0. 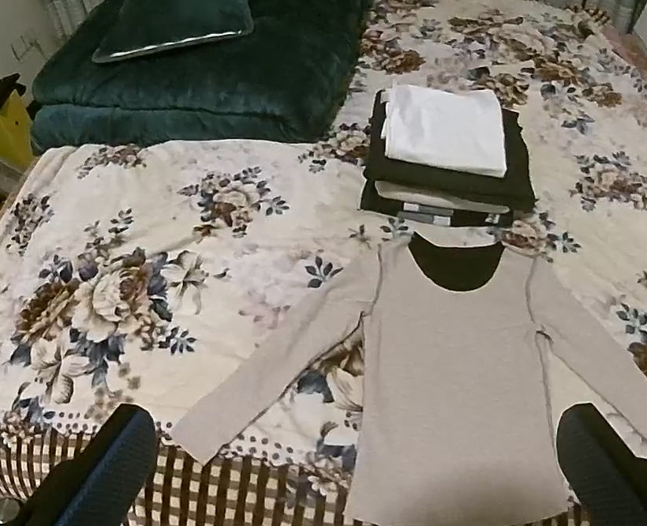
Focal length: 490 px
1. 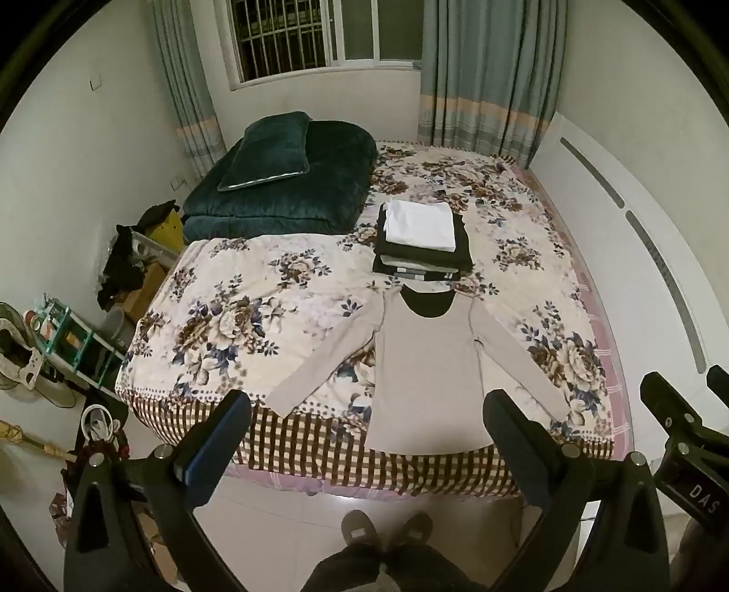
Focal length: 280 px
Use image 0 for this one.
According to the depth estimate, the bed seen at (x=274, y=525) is 57.8 centimeters from the camera.
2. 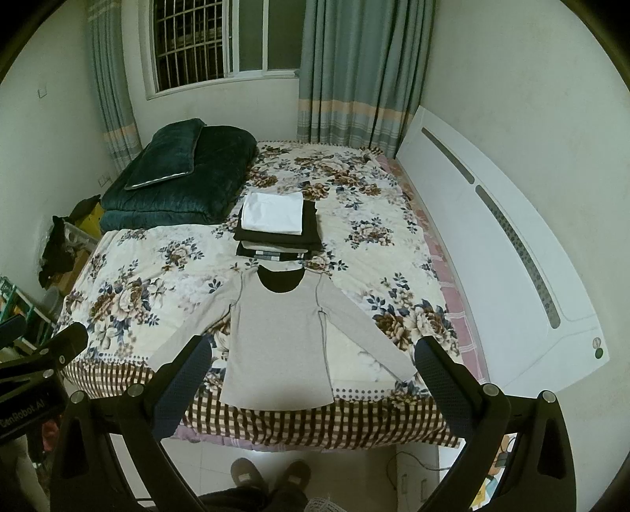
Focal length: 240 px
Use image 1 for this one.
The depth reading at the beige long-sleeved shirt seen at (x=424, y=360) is 73.1 centimeters.
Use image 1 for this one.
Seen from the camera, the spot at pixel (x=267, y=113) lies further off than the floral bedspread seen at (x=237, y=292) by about 64.8 centimeters.
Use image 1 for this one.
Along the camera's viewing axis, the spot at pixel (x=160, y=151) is 141.0 centimeters out.
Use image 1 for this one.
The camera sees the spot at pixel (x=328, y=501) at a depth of 101.8 centimeters.
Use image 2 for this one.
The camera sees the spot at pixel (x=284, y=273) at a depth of 84.5 centimeters.
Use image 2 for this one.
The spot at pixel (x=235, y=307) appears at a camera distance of 74.8 centimeters.
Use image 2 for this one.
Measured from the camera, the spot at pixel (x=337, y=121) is 156.1 centimeters away.
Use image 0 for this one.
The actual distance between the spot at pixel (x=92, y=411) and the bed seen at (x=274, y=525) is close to 33.8 centimeters.
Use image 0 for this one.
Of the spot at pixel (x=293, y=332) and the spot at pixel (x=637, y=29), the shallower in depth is the spot at pixel (x=293, y=332).
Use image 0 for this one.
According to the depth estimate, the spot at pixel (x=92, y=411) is 68.6 centimeters from the camera.
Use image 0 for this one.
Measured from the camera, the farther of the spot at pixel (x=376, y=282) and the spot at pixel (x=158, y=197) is the spot at pixel (x=158, y=197).
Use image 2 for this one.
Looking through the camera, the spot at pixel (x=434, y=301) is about 81.0 centimeters away.
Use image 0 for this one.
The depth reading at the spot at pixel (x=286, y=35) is 101.1 centimeters.
